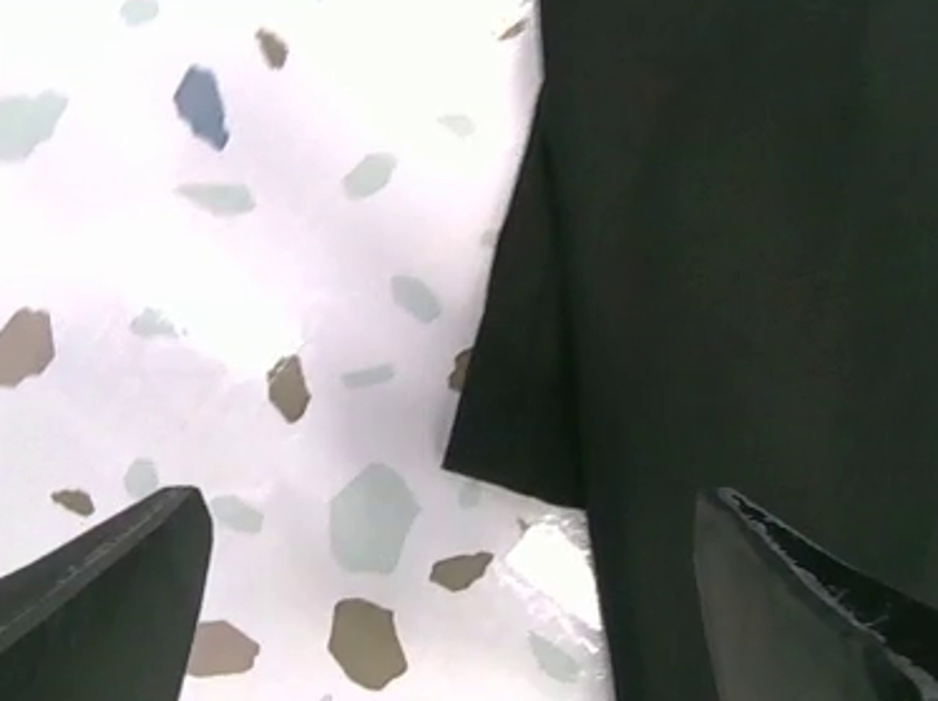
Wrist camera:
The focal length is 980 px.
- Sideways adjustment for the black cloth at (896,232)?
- 8.8 cm right
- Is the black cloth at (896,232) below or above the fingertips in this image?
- above
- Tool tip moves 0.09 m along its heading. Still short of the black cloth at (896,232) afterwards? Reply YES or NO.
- NO
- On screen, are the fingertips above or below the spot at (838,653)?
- above
